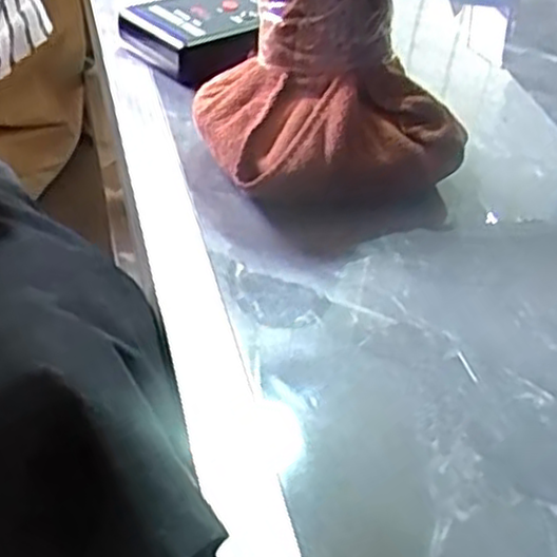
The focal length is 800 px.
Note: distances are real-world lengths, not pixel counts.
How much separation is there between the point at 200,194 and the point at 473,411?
168 mm

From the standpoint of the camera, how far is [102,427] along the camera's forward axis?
0.714 ft

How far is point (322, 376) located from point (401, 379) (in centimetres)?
2.9

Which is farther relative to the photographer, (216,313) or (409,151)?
(409,151)

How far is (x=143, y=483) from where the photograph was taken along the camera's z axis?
21.0 centimetres

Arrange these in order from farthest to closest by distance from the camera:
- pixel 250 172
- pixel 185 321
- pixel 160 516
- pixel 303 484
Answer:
pixel 250 172 > pixel 185 321 > pixel 303 484 > pixel 160 516

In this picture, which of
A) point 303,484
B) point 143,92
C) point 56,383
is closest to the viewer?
point 56,383

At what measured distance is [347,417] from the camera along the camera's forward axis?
276 mm

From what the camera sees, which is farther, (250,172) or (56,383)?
(250,172)

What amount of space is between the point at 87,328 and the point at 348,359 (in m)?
0.10

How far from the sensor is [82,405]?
0.22m

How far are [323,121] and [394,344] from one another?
113 millimetres

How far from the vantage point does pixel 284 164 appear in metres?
0.35

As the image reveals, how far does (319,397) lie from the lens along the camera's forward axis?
0.925 feet

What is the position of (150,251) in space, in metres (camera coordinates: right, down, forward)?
(-0.053, -0.011, 0.337)

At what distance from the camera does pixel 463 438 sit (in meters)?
0.27

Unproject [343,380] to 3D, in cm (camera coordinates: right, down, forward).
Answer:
(2.4, 3.7, 29.2)

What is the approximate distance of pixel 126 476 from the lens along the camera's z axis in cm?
21.1

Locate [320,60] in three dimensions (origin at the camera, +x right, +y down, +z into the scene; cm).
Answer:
(2.0, -10.2, 37.1)

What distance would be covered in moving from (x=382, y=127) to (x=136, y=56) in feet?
0.59

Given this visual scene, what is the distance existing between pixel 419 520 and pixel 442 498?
0.44 inches

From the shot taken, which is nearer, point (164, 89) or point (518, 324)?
point (518, 324)

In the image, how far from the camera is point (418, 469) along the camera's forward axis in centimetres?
26.1
